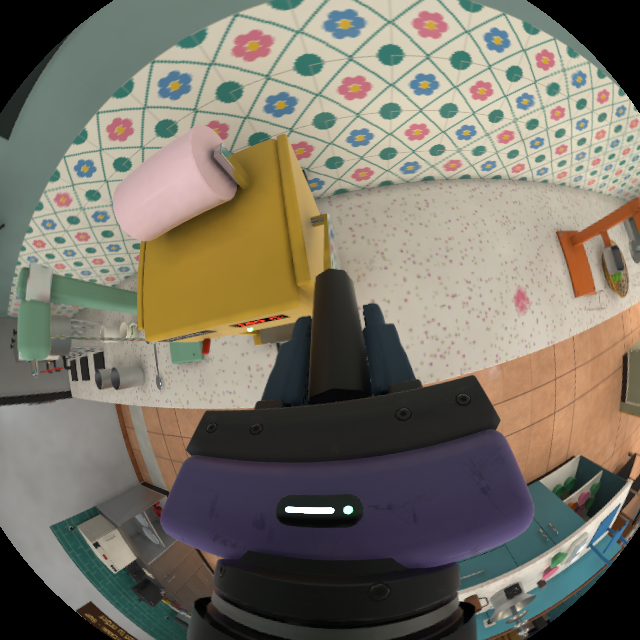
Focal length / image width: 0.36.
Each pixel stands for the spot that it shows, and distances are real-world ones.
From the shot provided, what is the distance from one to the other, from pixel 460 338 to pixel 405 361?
0.593 meters

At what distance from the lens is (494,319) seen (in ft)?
1.768

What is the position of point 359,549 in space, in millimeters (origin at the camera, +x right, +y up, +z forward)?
(7, -43, 27)

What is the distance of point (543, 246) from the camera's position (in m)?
0.504

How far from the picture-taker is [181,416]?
168.9 centimetres

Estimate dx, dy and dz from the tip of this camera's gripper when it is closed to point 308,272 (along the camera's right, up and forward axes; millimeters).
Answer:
(-25, 51, 65)

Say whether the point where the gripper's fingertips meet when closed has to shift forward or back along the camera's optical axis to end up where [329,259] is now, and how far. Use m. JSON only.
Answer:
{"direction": "forward", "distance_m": 0.023}

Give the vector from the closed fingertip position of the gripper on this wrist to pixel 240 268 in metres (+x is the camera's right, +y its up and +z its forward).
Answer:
(-0.099, 0.061, 0.079)

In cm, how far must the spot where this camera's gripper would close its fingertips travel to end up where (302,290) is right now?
10.1

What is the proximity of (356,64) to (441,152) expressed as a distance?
37.4 centimetres

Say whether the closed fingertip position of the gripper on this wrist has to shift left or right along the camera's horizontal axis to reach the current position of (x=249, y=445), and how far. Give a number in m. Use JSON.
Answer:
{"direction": "left", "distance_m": 0.034}

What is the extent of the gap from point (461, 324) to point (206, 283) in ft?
2.035

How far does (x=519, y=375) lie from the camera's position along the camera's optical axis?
119.1 cm

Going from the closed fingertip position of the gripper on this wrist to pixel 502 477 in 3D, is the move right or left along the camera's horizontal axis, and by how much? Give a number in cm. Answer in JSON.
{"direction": "right", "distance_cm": 2.5}

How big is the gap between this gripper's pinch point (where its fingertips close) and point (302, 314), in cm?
12.2

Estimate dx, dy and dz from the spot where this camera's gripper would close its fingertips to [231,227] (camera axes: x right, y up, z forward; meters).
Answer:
(-0.117, 0.113, 0.087)

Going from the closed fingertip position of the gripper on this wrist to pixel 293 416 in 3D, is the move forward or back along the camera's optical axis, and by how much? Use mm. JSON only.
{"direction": "back", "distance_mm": 88}

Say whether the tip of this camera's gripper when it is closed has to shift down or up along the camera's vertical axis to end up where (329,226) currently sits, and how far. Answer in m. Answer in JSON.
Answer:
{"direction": "up", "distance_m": 0.108}

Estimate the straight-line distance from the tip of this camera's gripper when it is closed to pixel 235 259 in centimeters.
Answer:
15.2

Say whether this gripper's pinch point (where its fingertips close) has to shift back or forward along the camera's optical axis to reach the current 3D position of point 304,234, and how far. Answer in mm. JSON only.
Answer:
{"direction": "forward", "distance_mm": 78}
